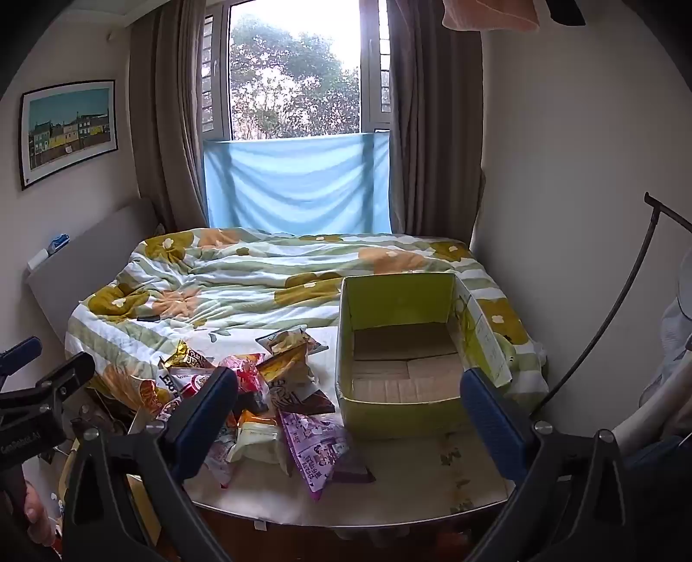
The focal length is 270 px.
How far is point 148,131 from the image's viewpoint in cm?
108.7

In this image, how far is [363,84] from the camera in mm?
1226

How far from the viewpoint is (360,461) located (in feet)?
1.04

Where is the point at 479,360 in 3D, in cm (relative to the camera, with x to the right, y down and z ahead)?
(22.7, 11.6, 40.3)

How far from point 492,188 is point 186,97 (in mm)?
1887

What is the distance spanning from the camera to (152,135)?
1.11 m

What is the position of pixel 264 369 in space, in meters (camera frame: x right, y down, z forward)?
(-0.135, 0.125, 0.408)

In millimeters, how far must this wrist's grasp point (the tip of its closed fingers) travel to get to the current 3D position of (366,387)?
346

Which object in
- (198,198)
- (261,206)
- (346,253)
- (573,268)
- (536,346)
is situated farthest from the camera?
(261,206)

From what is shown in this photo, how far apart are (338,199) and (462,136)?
86.1cm

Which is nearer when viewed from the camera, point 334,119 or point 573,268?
point 573,268

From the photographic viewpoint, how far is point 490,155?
1.19 meters

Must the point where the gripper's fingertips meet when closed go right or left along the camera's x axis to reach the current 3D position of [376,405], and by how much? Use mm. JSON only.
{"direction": "right", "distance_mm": 34}

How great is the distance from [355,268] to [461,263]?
50.1 cm

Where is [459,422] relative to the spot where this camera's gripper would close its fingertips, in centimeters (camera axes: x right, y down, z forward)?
(16.1, 14.9, 19.4)

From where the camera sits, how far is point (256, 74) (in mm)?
1191

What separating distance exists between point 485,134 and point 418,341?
1.38 metres

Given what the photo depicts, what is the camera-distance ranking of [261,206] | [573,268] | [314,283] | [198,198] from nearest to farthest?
[573,268], [314,283], [198,198], [261,206]

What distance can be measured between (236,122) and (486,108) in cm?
152.1

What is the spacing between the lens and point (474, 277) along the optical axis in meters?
1.03

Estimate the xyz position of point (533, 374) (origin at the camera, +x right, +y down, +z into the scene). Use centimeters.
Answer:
(55.3, 24.1, 61.9)

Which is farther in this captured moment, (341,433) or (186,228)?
(186,228)

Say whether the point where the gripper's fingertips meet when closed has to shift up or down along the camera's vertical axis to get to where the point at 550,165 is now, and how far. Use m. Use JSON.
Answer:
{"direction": "up", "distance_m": 0.518}

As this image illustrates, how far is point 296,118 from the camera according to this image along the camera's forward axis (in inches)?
53.49

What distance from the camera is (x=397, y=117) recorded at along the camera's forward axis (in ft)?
3.78

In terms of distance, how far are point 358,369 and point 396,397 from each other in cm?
9.7

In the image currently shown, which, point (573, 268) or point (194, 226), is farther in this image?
point (194, 226)
